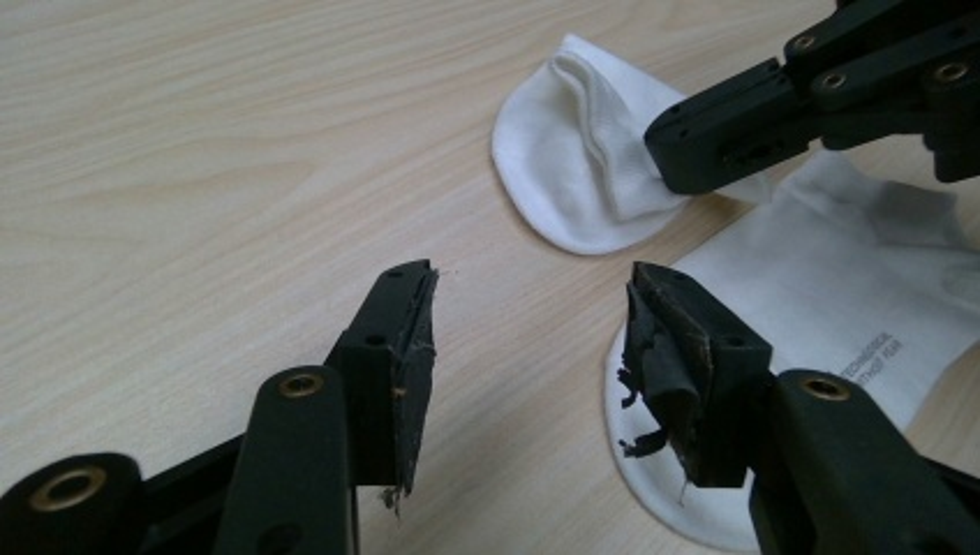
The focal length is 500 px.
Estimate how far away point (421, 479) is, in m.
0.120
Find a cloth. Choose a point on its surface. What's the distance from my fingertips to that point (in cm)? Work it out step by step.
Where the fingertips would meet: pixel (533, 311), depth ≈ 11.4 cm
Cloth: pixel (581, 176), depth ≈ 17.8 cm
Ahead = object depth − fingertip depth = 17.8 − 11.4 = 6.4 cm
Right of the fingertips ≈ 2.3 cm
Down from the fingertips ≈ -4.3 cm
Straight-line distance = √(ahead² + right² + down²) = √(6.4² + 2.3² + (-4.3)²) = 8.0 cm
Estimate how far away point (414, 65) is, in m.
0.207
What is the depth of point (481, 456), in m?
0.126
